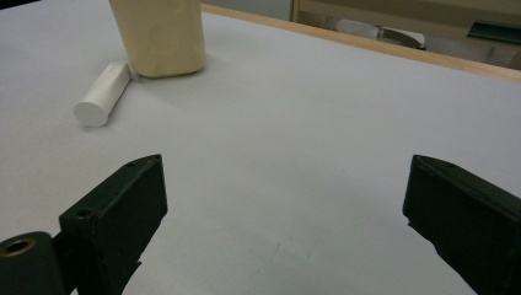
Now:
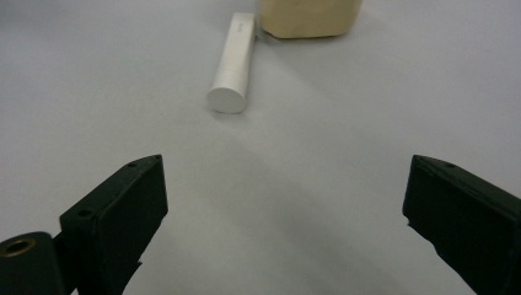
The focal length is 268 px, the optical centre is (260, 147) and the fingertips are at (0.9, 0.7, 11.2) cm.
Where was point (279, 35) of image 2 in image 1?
[147, 74]
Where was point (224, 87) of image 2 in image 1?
[85, 102]
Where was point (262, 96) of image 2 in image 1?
[127, 113]
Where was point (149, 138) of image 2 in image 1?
[19, 150]
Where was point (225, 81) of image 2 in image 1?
[88, 98]
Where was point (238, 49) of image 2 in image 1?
[107, 80]
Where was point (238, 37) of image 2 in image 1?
[109, 74]
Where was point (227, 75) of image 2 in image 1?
[92, 95]
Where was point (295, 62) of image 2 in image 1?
[160, 91]
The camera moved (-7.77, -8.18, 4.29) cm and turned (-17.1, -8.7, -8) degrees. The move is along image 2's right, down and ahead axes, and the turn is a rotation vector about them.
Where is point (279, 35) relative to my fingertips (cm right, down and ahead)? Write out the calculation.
Match in image 1: (147, 74)
Lens distortion: small
Corrected for the turn = (147, 74) rotated by (17.1, 8.7, 8) degrees = (198, -30)
Disparity in x = 198 - 279 = -81 px
Pixels from centre = 198 - 260 = -62 px
Depth = (focal length * move right - pixels from centre * move ahead) / disparity = (268 * (-7.77) - (-62) * 4.29) / (-81) = (-2082.36 - (-265.98)) / (-81) = -1816.38 / (-81) = 22.4 cm
Right of the camera = (x - centre x) * depth / focal length = (279 - 260) * 22.4 / 268 = 1.6 cm
Down from the camera = (y - centre y) * depth / focal length = (35 - 147) * 22.4 / 268 = -9.4 cm
From the fingertips = (right, down, depth) - fingertips = (1.6, -9.4, 22.4) - (0.9, 0.7, 11.2) = (0.7, -10.1, 11.2) cm
Between the fingers? no
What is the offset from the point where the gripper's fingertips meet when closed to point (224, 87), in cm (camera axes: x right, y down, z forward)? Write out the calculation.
Match in image 1: (85, 102)
Lens distortion: small
Corrected for the turn = (85, 102) rotated by (17.1, 8.7, 8) degrees = (136, -2)
Disparity in y = -2 - 87 = -89 px
Pixels from centre = -2 - 147 = -149 px
Depth = (focal length * move down - pixels from centre * move ahead) / disparity = (268 * (-8.18) - (-149) * 4.29) / (-89) = (-2192.24 - (-639.21)) / (-89) = -1553.03 / (-89) = 17.4 cm
Right of the camera = (x - centre x) * depth / focal length = (224 - 260) * 17.4 / 268 = -2.3 cm
Down from the camera = (y - centre y) * depth / focal length = (87 - 147) * 17.4 / 268 = -3.9 cm
From the fingertips = (right, down, depth) - fingertips = (-2.3, -3.9, 17.4) - (0.9, 0.7, 11.2) = (-3.2, -4.6, 6.2) cm
Between the fingers? no
